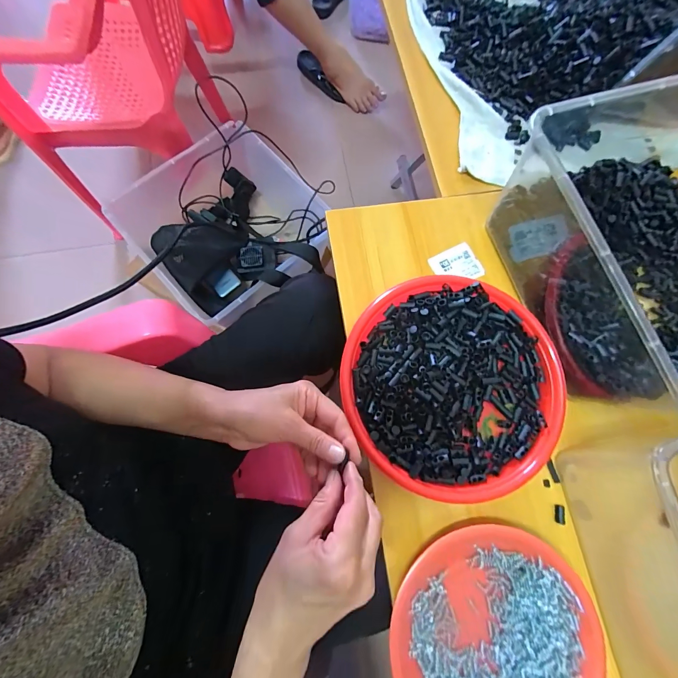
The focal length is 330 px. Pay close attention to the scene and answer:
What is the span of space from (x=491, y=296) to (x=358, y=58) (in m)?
1.177

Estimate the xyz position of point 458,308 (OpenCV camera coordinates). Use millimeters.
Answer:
(139, -36, 384)

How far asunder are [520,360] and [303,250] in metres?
0.369

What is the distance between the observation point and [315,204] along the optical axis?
0.609 m

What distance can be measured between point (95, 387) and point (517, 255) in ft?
1.662

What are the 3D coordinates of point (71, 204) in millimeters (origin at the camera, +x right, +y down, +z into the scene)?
(-937, -470, 1157)

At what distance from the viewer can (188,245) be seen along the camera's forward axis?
2.085 feet

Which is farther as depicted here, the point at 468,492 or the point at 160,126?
the point at 160,126

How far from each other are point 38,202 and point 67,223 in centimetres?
9.2

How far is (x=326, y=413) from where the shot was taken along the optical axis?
31.1 cm

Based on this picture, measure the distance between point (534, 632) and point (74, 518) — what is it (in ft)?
1.361

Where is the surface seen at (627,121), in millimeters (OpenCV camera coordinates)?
(407, -307, 467)

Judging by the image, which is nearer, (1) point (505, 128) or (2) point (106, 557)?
(2) point (106, 557)

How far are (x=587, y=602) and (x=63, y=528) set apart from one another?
1.518 feet

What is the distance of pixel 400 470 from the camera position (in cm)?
33.9

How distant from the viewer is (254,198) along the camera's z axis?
0.746 metres

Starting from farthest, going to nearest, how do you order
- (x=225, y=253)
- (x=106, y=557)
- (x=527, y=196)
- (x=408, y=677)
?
1. (x=225, y=253)
2. (x=527, y=196)
3. (x=408, y=677)
4. (x=106, y=557)

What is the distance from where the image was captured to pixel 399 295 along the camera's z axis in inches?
15.19

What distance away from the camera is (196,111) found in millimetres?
1052

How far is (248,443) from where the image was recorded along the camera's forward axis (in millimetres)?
303

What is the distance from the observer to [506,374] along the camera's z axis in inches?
15.02

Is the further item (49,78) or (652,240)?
(49,78)

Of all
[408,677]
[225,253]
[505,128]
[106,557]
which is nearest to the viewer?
[106,557]
